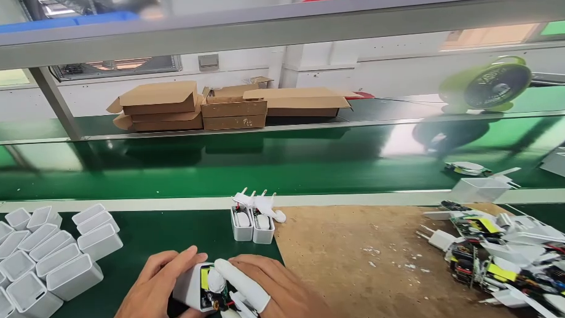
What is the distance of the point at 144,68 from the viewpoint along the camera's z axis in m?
1.651

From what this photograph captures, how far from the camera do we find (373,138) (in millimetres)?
2700

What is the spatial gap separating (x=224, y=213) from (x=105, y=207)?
23.7cm

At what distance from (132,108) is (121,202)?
19.50 inches

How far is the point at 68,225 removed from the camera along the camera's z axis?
33.4 cm

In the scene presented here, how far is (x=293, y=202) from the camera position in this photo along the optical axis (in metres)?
0.506

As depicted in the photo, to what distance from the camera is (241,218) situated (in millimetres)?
386

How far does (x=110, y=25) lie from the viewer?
17.9 cm

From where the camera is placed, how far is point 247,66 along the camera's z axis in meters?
1.858

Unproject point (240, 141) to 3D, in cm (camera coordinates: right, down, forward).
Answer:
(-17.1, -9.8, 92.6)

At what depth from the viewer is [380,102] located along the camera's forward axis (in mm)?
1304

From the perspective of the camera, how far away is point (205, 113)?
740 millimetres

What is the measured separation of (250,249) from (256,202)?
12.2 centimetres

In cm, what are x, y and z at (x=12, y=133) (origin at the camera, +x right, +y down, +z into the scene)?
(-238.5, -24.5, 108.0)

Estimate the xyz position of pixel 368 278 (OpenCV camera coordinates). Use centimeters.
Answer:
(10.5, 21.9, 40.5)
